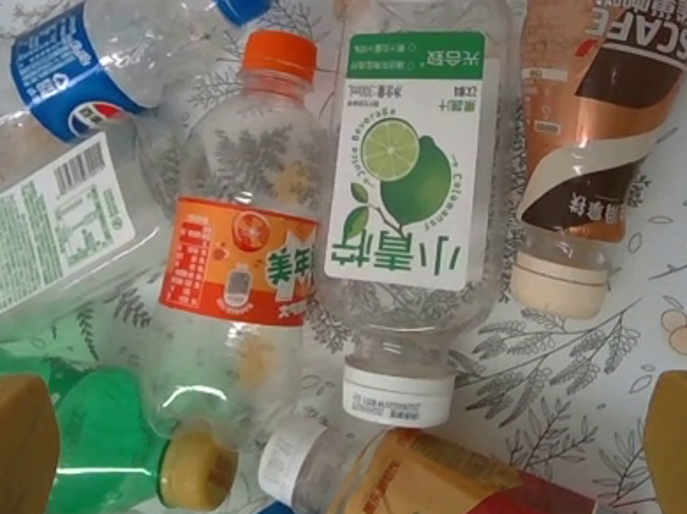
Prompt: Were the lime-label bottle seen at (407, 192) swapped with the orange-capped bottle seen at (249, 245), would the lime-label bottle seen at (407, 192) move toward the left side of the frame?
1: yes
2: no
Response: 1

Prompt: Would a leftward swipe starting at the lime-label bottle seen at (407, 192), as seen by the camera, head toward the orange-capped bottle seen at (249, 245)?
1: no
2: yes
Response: 2

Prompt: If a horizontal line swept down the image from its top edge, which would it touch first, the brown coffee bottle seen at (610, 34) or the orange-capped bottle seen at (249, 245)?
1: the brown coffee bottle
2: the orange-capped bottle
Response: 1

